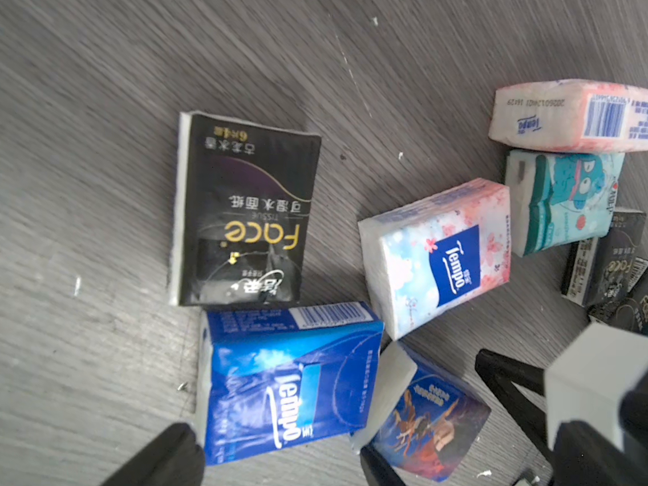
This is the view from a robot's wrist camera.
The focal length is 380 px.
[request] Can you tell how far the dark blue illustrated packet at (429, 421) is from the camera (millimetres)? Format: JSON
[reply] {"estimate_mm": 193}
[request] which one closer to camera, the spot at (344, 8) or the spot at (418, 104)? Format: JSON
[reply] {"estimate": "spot at (344, 8)"}
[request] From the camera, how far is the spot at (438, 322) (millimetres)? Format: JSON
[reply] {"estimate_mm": 222}
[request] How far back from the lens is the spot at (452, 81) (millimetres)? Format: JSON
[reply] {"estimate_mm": 180}
